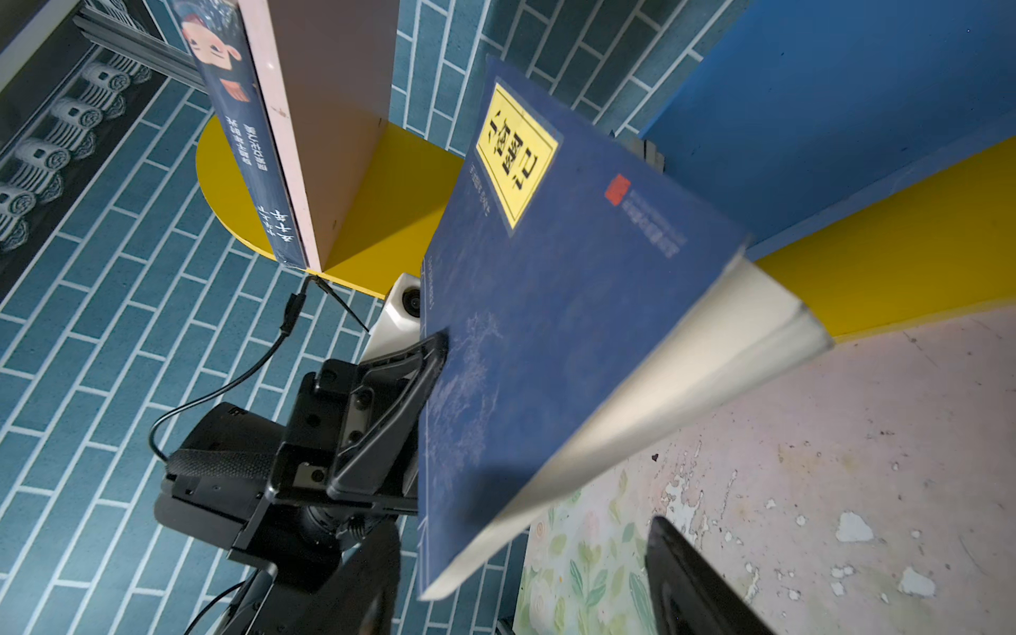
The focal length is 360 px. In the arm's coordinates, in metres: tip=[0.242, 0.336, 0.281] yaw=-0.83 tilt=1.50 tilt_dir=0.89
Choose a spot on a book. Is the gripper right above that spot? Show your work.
Book: pixel (608, 314)
Where the gripper would land: right of the image
Offset right in the image ≈ 0.061 m (measured parallel to the ground, though from here the point appears left of the landing spot)
Offset up in the image ≈ 0.011 m
Image right, in the arm's axes = (cos(yaw), sin(yaw)) = (cos(-0.83), sin(-0.83)) = (0.675, -0.738)
Image up, in the arm's axes = (-sin(yaw), cos(yaw)) = (0.738, 0.675)
Move = offset right × image right + offset up × image up = 0.061 × (0.675, -0.738) + 0.011 × (0.738, 0.675) = (0.049, -0.038) m
Target = tip + move = (0.242, 0.336) + (0.049, -0.038) = (0.291, 0.298) m
Distance to move = √(0.049² + (-0.038)²) = 0.062 m
Lined up (within 0.02 m)? 0.062 ≥ 0.02, so no
